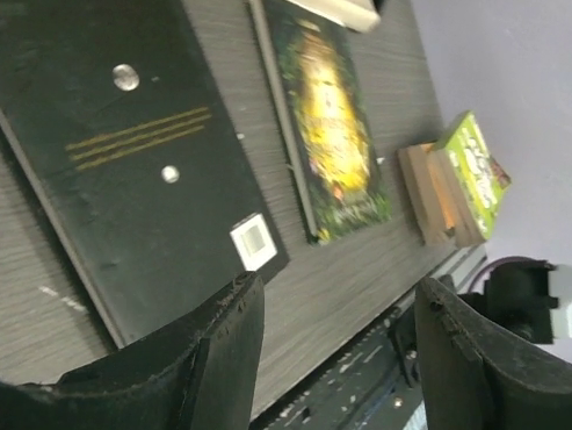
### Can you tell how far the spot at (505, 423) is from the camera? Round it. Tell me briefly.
Roughly 6 cm.

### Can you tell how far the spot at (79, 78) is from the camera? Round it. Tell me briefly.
Roughly 27 cm.

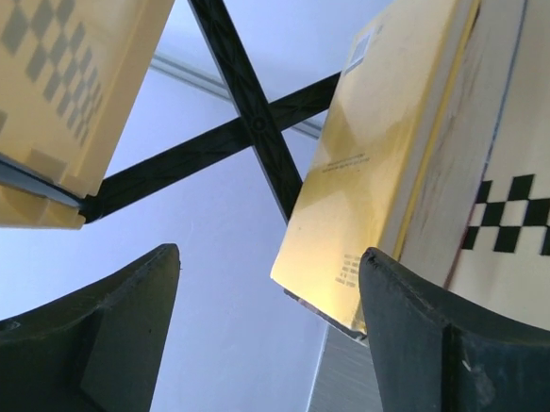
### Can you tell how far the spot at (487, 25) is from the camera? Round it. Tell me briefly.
Roughly 21 cm.

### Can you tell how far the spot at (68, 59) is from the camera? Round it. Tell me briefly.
Roughly 18 cm.

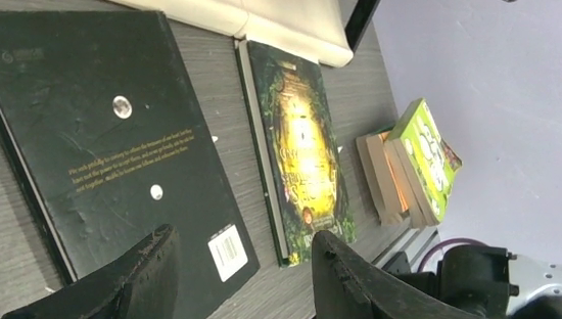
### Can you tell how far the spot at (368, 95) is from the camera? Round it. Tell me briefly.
Roughly 70 cm.

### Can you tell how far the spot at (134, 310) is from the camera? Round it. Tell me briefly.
Roughly 9 cm.

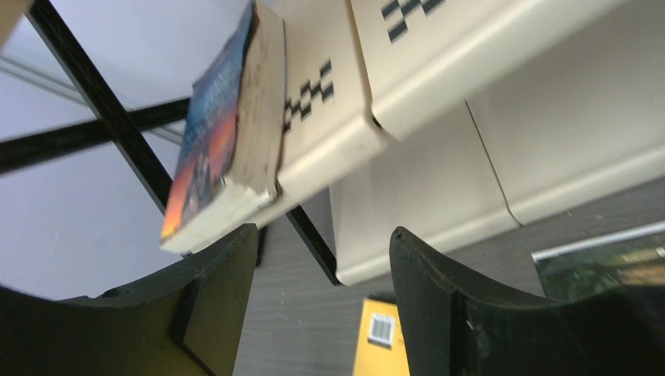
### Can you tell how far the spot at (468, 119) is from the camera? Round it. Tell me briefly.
Roughly 39 cm.

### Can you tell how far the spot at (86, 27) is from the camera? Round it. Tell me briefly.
Roughly 58 cm.

